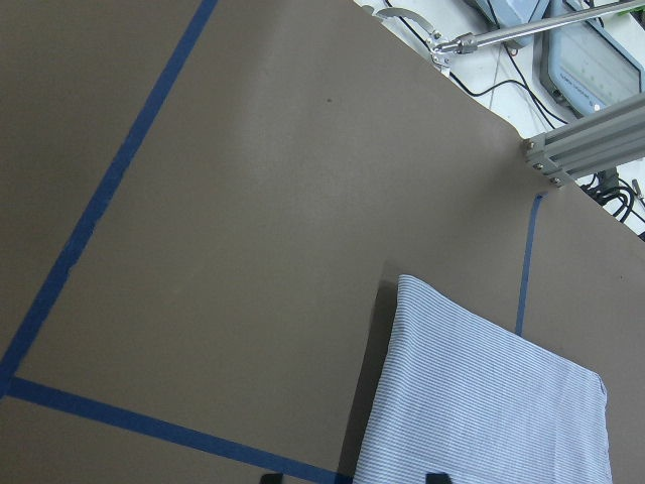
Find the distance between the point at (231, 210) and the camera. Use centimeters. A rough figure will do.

~34 cm

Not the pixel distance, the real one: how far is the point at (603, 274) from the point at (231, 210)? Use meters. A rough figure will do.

~0.49 m

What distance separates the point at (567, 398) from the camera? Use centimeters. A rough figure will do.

~49 cm

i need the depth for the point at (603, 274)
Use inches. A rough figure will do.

~23 in

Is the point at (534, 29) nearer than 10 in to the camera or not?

nope

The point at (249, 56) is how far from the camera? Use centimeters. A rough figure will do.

~37 cm

